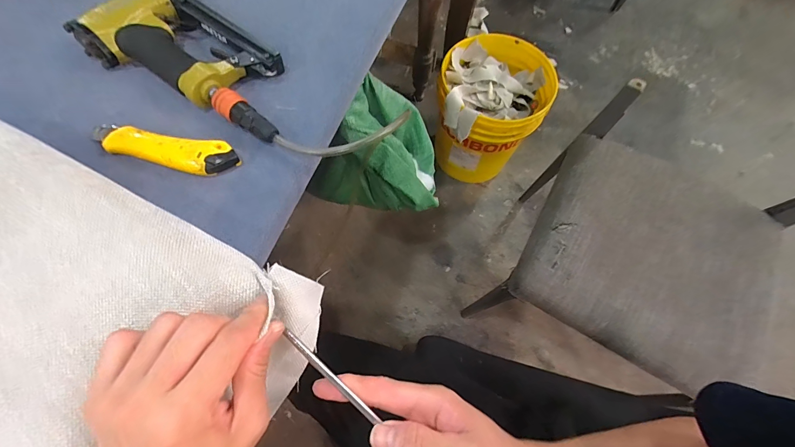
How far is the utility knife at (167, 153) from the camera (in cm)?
34.6
